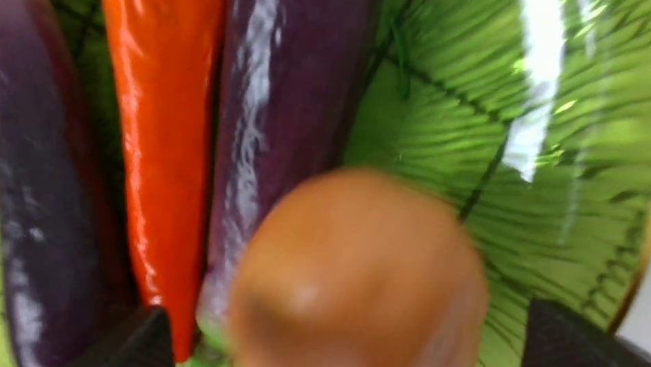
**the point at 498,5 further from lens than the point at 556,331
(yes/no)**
Yes

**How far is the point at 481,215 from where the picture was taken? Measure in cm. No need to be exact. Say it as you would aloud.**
Nineteen centimetres

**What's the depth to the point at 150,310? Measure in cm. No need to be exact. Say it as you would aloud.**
Eleven centimetres

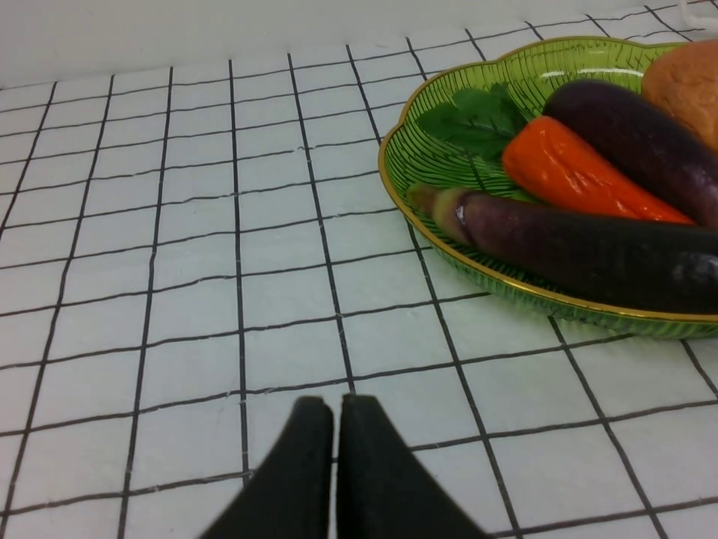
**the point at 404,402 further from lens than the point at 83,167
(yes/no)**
No

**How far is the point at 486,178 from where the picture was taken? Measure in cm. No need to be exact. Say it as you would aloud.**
Forty-three centimetres

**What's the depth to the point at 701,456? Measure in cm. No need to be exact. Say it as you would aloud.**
Twenty-eight centimetres

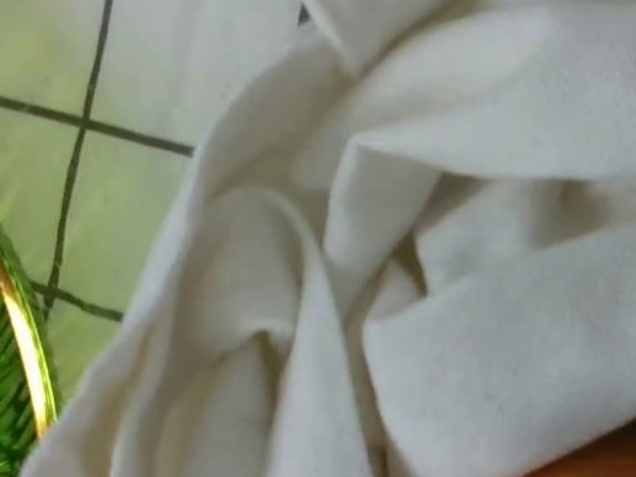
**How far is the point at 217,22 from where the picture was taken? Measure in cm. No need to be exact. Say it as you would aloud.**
Twenty-five centimetres

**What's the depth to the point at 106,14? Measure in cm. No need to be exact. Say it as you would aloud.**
Twenty-six centimetres

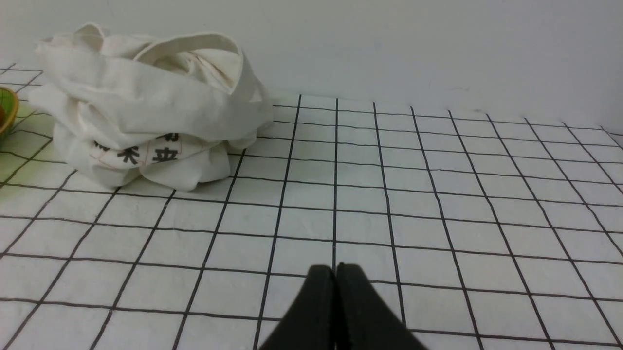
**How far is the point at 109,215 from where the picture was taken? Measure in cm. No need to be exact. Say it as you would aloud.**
Thirty-seven centimetres

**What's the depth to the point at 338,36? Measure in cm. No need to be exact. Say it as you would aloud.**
Fifty-five centimetres

